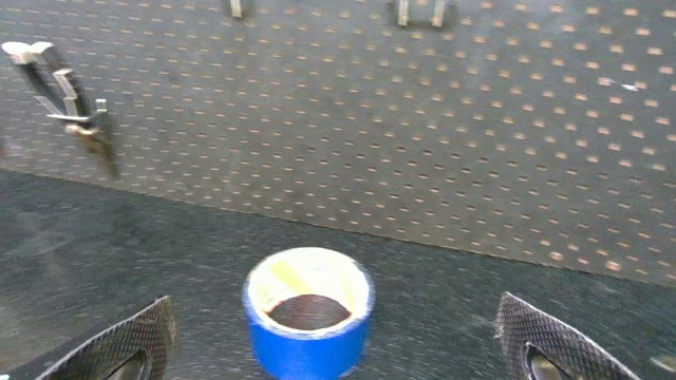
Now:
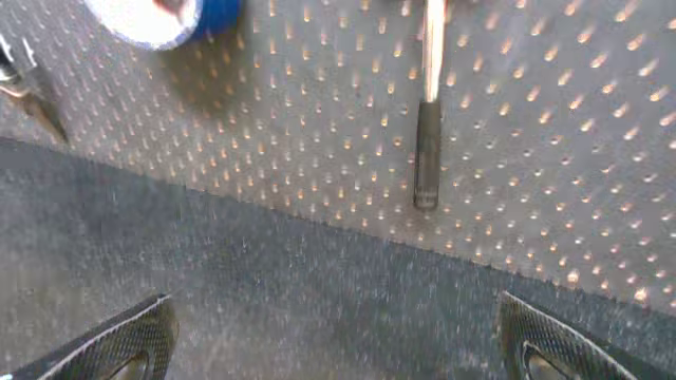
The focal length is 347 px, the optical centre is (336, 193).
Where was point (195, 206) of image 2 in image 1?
[230, 221]
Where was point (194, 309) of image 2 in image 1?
[238, 294]
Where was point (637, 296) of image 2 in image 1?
[608, 265]
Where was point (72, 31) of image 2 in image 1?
[141, 81]
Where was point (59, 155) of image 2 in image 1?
[107, 189]
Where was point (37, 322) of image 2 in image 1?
[103, 308]
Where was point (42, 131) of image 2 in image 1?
[94, 169]
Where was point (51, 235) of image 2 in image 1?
[106, 246]
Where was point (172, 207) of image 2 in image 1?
[209, 223]
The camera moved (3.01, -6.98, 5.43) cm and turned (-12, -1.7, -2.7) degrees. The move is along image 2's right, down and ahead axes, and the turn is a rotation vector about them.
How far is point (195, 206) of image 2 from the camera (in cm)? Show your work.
Same point in image 1: (230, 221)
Lens distortion: small
With the camera's turn undone = (230, 221) rotated by (12, 1.7, 2.7) degrees = (241, 143)
Shift in y = 143 - 206 = -63 px
Pixels from centre = 143 - 193 = -50 px
Depth = (focal length * move down - pixels from centre * move ahead) / shift = (347 * (-6.98) - (-50) * 5.43) / (-63) = (-2422.06 - (-271.5)) / (-63) = -2150.56 / (-63) = 34.1 cm
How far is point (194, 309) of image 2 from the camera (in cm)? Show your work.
Same point in image 1: (238, 294)
Lens distortion: small
With the camera's turn undone = (238, 294) rotated by (12, 1.7, 2.7) degrees = (250, 214)
Shift in y = 214 - 309 = -95 px
Pixels from centre = 214 - 193 = 21 px
Depth = (focal length * move down - pixels from centre * move ahead) / shift = (347 * (-6.98) - 21 * 5.43) / (-95) = (-2422.06 - 114.03) / (-95) = -2536.09 / (-95) = 26.7 cm
